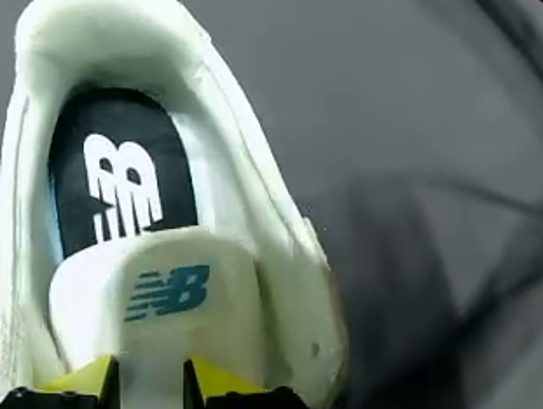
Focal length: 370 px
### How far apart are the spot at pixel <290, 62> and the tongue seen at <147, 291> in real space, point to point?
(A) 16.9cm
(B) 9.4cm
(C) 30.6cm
A

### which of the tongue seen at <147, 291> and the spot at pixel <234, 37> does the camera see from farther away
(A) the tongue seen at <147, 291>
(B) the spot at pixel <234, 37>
B

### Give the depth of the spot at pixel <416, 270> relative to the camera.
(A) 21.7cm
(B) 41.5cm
A

